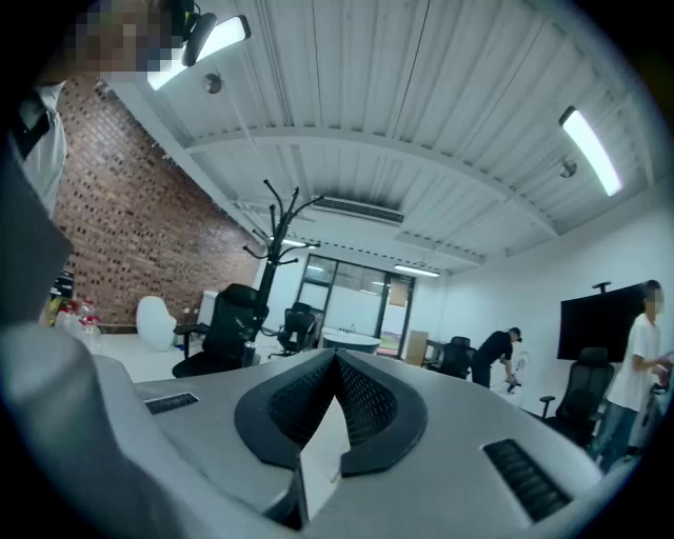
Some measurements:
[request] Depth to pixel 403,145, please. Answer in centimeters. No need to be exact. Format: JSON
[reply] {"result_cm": 228}
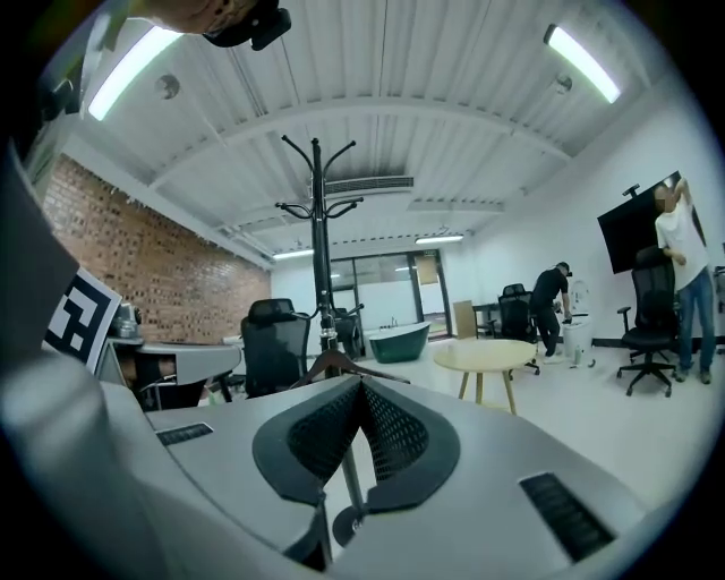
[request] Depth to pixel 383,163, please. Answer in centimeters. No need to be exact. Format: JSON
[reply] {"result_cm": 326}
